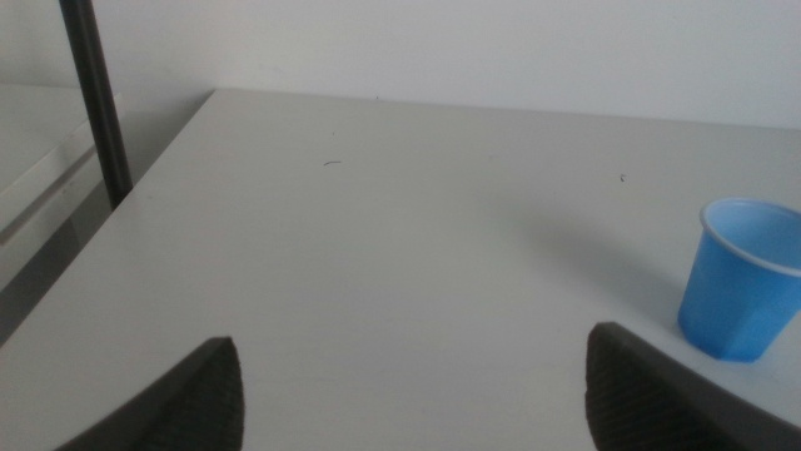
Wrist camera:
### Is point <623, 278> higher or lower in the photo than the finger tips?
higher

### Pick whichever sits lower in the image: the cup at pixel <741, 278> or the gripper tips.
the gripper tips

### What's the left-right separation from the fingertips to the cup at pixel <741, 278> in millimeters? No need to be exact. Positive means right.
173

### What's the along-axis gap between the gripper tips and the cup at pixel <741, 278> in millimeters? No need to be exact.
165

